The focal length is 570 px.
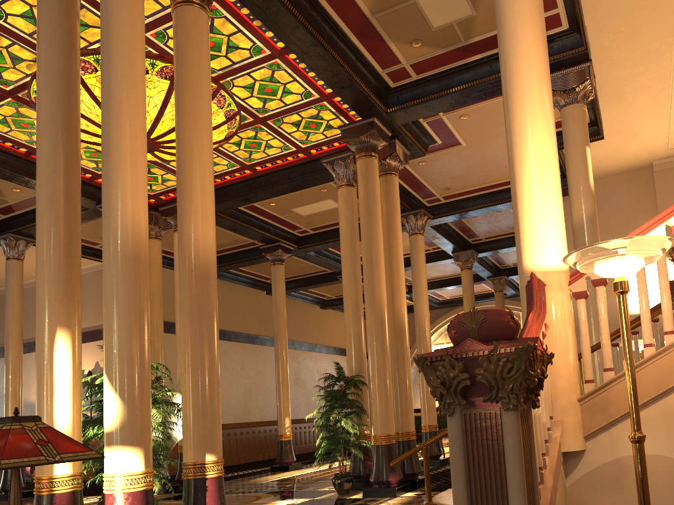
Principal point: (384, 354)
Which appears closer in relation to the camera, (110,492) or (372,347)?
(110,492)

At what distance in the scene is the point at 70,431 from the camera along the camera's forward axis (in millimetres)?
4820

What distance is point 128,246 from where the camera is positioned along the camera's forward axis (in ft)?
15.0

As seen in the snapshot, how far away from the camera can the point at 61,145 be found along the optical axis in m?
5.04

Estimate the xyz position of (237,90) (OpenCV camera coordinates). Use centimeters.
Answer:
(-221, -393, 852)

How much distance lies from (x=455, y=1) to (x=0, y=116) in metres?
6.97

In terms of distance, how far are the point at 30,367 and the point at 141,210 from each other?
16.1 m

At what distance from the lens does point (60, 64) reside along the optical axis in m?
5.12

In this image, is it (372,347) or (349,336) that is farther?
(349,336)

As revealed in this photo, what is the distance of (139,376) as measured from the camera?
4.51m

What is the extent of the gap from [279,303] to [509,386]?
1320cm

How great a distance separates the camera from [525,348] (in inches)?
82.0

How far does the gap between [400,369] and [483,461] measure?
732 cm

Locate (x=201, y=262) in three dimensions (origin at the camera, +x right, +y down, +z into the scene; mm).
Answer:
(-1695, -853, 5320)

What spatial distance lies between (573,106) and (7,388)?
1255 centimetres

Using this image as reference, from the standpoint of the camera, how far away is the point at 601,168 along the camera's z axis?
12.7 meters

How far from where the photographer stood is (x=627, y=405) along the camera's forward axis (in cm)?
373

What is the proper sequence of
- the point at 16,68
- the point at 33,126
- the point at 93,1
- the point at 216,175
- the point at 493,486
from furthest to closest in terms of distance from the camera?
the point at 216,175 > the point at 33,126 > the point at 16,68 > the point at 93,1 > the point at 493,486

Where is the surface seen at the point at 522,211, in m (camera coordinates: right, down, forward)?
(0.97, -1.01, 4.03)

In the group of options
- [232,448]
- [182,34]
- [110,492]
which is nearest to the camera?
[110,492]

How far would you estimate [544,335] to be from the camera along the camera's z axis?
3.65 metres

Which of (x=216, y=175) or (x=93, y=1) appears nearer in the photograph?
(x=93, y=1)

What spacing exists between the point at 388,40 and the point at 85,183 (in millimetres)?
6888
